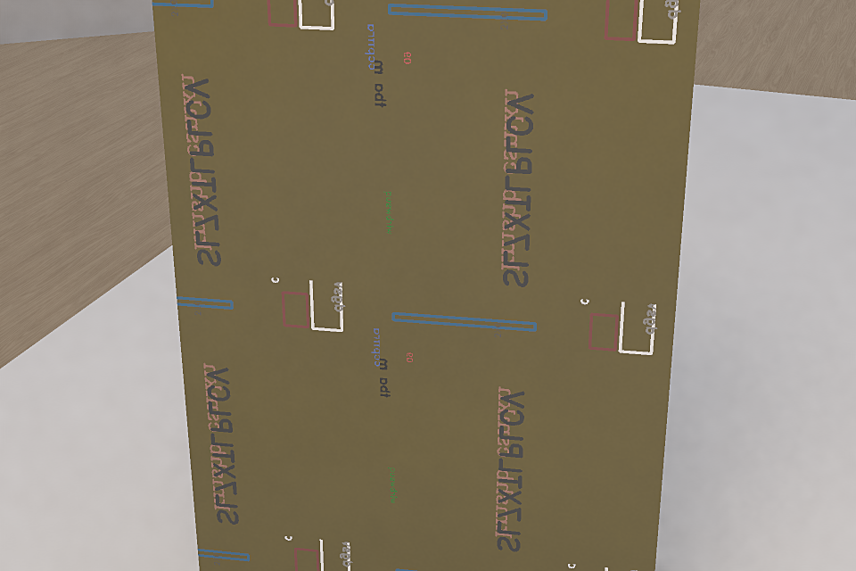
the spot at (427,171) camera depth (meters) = 0.253
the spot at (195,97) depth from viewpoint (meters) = 0.255
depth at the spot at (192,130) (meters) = 0.258
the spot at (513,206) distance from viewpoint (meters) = 0.253
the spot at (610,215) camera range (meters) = 0.251
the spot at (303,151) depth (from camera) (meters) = 0.256
